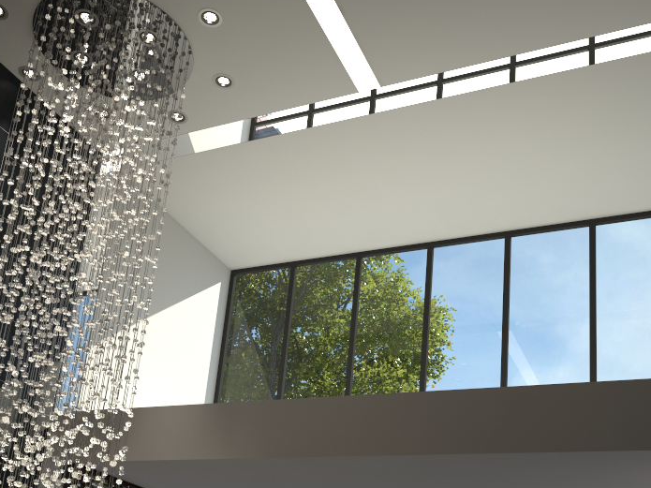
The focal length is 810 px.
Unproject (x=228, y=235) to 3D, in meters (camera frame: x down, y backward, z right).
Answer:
(-0.09, -9.71, -1.15)

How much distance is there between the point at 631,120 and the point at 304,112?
281 centimetres

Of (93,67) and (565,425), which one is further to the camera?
(93,67)

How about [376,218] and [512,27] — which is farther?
[376,218]

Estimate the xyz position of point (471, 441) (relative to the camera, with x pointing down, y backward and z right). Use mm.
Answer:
(1411, -5726, 1062)

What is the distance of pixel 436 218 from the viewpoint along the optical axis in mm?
9020

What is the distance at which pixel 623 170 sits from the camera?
8.01m

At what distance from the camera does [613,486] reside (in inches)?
243

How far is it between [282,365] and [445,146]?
126 inches

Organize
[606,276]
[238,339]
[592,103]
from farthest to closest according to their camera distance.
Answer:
[238,339] > [606,276] > [592,103]

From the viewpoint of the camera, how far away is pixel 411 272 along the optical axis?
30.8ft

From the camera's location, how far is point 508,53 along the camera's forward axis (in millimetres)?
6838

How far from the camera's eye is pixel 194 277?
381 inches

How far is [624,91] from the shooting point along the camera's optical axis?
710cm

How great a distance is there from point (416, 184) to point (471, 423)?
10.8 ft

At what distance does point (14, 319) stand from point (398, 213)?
4140 mm

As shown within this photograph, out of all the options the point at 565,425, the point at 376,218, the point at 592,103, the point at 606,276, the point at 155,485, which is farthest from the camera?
the point at 376,218

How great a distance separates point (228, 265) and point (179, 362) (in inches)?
67.5

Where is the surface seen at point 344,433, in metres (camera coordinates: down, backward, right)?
(1.46, -6.17, 0.15)

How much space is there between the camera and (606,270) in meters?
8.45

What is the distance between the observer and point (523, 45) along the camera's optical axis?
22.1ft

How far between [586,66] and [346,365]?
397cm

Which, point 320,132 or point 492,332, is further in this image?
point 492,332
